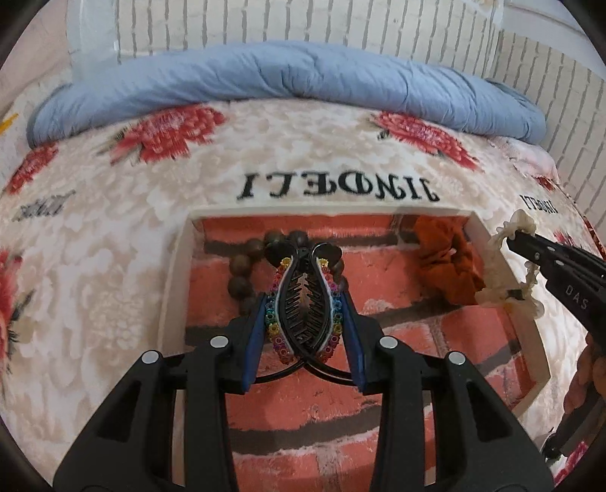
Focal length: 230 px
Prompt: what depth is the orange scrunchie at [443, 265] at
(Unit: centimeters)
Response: 17.3 cm, roughly.

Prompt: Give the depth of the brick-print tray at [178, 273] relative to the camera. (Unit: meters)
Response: The camera is 0.156 m from the brick-print tray at [178, 273].

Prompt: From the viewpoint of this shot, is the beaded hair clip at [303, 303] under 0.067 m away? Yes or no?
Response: no

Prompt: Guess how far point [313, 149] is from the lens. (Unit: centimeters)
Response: Roughly 33.8 cm.

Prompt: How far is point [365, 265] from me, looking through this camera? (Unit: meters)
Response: Roughly 0.208 m.

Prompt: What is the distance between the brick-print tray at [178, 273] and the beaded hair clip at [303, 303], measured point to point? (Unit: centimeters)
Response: Looks like 10.0 cm.

